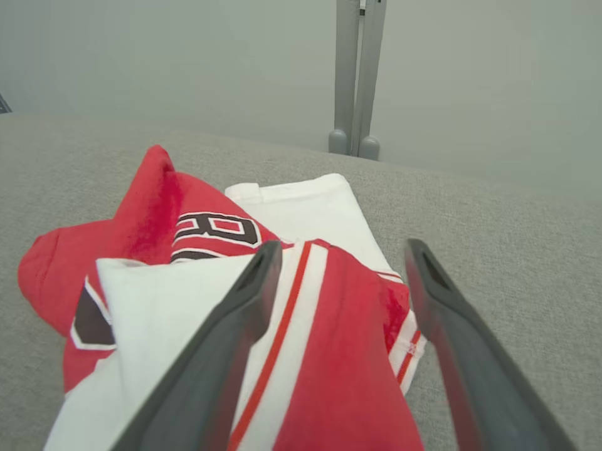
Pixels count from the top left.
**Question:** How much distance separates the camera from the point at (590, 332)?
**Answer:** 18.2 centimeters

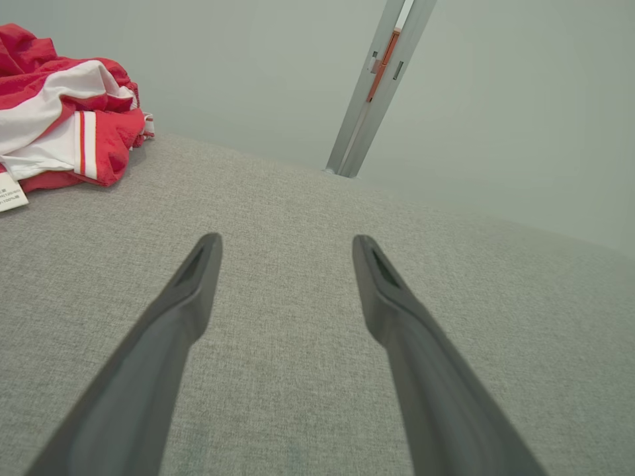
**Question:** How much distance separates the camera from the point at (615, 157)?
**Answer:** 79.8 centimeters

